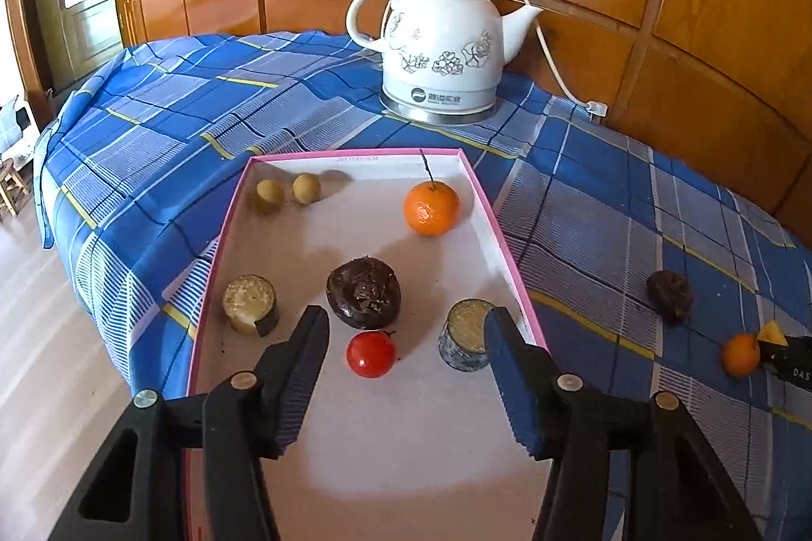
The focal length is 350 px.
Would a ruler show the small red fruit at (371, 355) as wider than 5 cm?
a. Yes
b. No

b. No

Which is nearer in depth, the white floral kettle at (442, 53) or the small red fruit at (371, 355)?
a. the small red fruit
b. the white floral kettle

a. the small red fruit

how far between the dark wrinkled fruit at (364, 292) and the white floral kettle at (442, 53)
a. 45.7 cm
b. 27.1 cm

b. 27.1 cm

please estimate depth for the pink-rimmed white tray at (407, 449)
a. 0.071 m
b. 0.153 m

b. 0.153 m

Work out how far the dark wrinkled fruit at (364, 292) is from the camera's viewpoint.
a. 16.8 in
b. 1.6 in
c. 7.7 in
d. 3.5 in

c. 7.7 in

